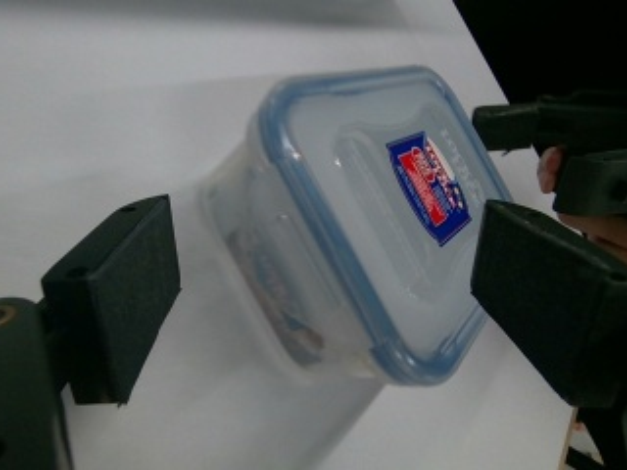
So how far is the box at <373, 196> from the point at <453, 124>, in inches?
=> 3.1 in.
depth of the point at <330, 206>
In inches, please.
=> 4.3 in.
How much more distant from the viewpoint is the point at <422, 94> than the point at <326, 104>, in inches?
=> 1.8 in.
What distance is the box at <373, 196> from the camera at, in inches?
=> 4.9 in.
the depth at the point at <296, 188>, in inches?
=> 4.2 in.
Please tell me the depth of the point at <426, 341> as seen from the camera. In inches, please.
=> 4.6 in.
